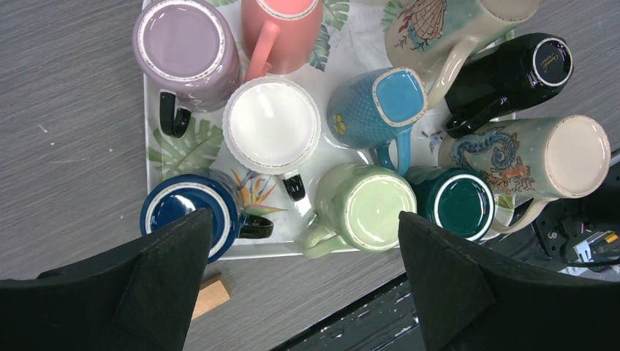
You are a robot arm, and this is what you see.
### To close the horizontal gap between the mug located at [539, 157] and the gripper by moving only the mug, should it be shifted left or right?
Left

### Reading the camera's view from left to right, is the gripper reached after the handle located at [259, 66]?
Yes

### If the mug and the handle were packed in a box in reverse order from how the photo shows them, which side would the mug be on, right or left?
Left

